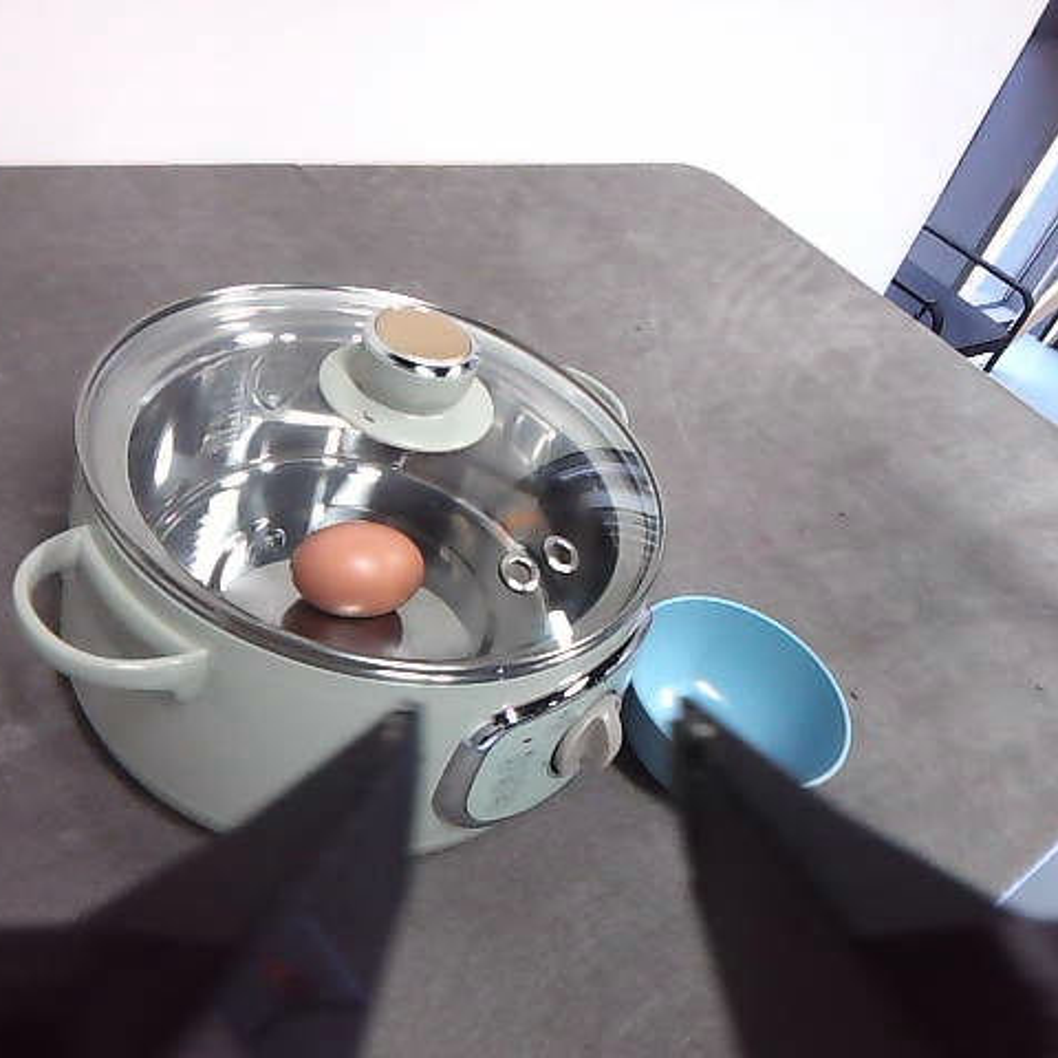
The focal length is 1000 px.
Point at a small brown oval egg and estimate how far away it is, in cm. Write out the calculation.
Location: (358, 565)
Opposite edges: (292, 569), (424, 569)
Apparent span = 424 − 292 = 132 px
Real span ≈ 6.2 cm
Depth = focal length × real span ÷ apparent span = 1000 × 6.2 ÷ 132 = 47.0 cm
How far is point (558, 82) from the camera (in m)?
1.013
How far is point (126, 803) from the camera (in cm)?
42.1
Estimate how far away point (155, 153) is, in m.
0.815
